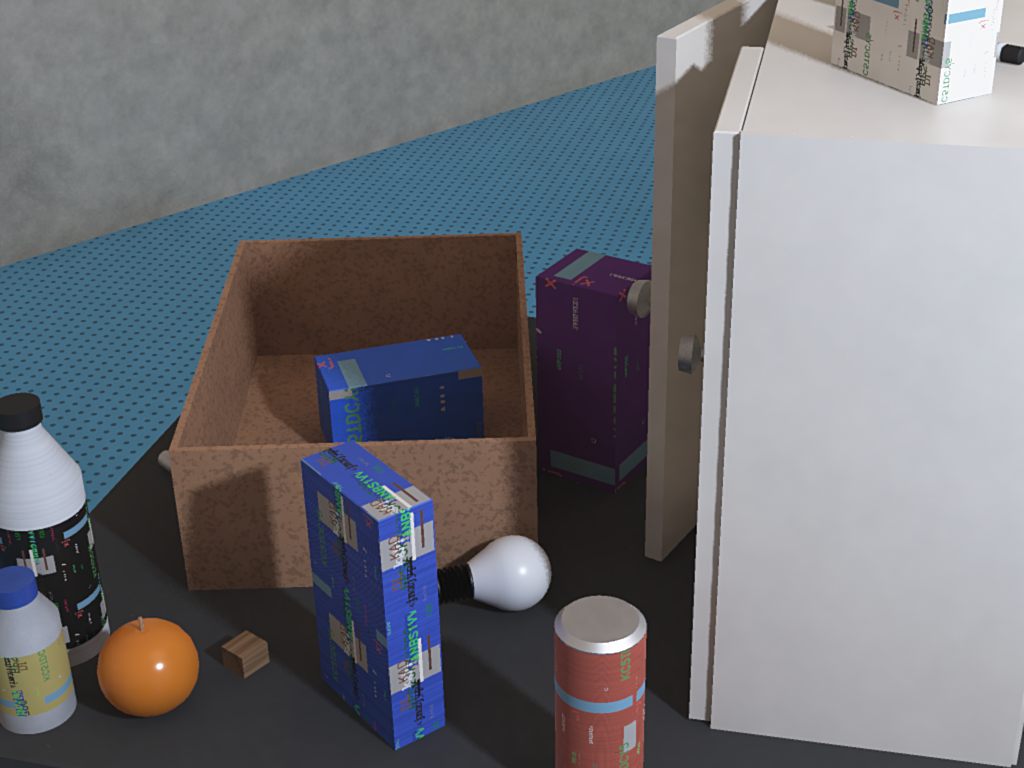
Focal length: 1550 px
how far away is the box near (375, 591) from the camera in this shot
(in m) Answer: The camera is 0.942 metres from the box near (375, 591).
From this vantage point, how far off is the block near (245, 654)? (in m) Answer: Looks like 1.056 metres.
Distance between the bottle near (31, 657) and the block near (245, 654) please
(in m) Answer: Straight line: 0.142 metres.
